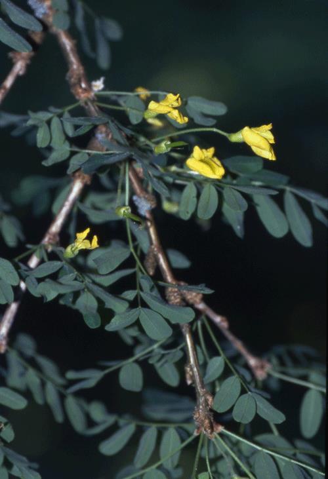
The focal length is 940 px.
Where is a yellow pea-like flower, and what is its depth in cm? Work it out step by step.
Position in the image: (257, 139)
Edge pixels: (231, 133), (273, 149)
Apparent size = sqrt((273 - 231)^2 + (149 - 133)^2) = 45 px
Actual size: about 1.7 cm
Depth = focal length * actual size / apparent size = 940 * 1.7 / 45 = 35.5 cm
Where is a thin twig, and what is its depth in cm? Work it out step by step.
Position in the image: (186, 331)
Edge pixels: (131, 166), (212, 435)
Apparent size = sqrt((212 - 131)^2 + (435 - 166)^2) = 281 px
Actual size: about 10.3 cm
Depth = focal length * actual size / apparent size = 940 * 10.3 / 281 = 34.5 cm
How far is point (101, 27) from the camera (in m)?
0.47
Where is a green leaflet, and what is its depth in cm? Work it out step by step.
Position in the image: (298, 220)
Edge pixels: (286, 191), (308, 246)
Apparent size = sqrt((308 - 286)^2 + (246 - 191)^2) = 59 px
Actual size: about 2.6 cm
Depth = focal length * actual size / apparent size = 940 * 2.6 / 59 = 41.4 cm
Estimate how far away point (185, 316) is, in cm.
33.3
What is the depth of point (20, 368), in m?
0.41
